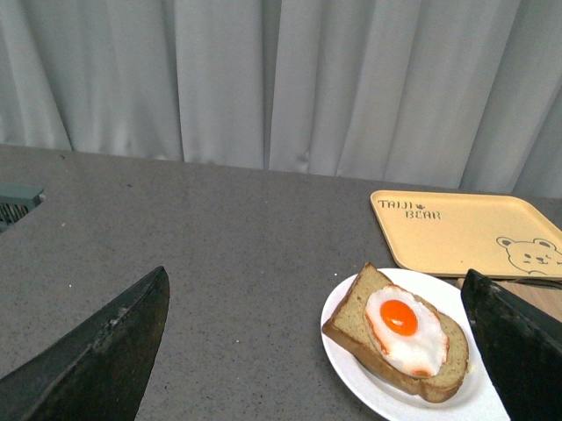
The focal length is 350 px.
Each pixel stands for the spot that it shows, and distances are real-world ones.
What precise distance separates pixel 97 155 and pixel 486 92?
79.3 centimetres

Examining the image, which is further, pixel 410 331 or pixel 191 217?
pixel 191 217

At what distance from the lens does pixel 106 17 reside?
619 millimetres

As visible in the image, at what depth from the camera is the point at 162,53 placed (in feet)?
2.105

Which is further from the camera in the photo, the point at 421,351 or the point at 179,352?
the point at 179,352

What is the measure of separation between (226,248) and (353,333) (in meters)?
0.239

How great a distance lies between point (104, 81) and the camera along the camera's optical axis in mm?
690

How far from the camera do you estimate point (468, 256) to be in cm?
54.3

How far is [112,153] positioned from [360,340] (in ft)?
2.240

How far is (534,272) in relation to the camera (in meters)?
0.522

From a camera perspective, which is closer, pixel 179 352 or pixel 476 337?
pixel 476 337

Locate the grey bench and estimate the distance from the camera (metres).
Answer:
(21, 195), 0.611 metres

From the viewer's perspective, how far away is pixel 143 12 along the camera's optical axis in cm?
59.7

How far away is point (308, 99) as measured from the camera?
25.50 inches

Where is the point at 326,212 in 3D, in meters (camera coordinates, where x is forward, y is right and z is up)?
(0.625, 0.081, 0.005)

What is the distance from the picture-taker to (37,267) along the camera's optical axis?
46.7 cm

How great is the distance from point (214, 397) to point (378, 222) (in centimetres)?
38.5

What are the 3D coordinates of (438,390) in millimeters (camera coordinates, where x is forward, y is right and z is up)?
(331, 151, -167)
